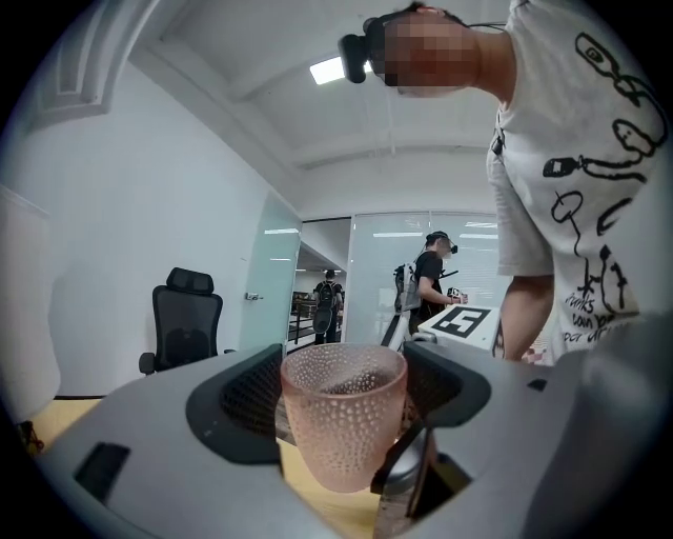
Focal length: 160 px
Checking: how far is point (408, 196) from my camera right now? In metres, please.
approximately 2.093 metres
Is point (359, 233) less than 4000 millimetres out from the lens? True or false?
true
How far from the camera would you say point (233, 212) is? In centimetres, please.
approximately 144.9 centimetres
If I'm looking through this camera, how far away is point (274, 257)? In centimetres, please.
approximately 205.7 centimetres
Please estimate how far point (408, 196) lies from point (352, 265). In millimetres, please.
approximately 1308 millimetres
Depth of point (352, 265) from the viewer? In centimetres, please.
approximately 212.9 centimetres
